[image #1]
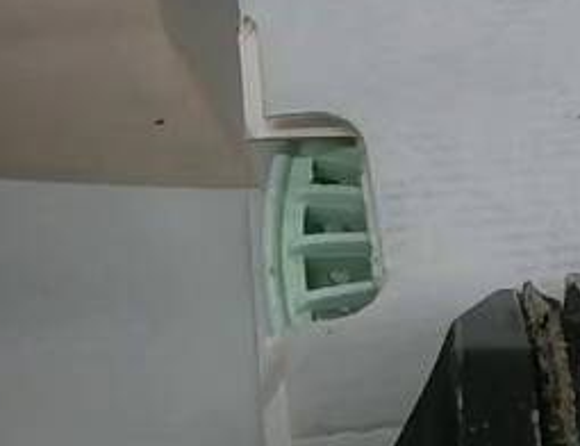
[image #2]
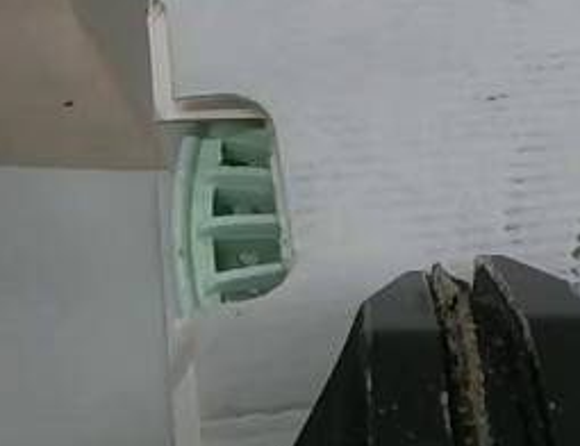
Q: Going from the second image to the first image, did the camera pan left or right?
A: Left.
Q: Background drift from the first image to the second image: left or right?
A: Left.
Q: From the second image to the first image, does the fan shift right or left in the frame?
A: Right.
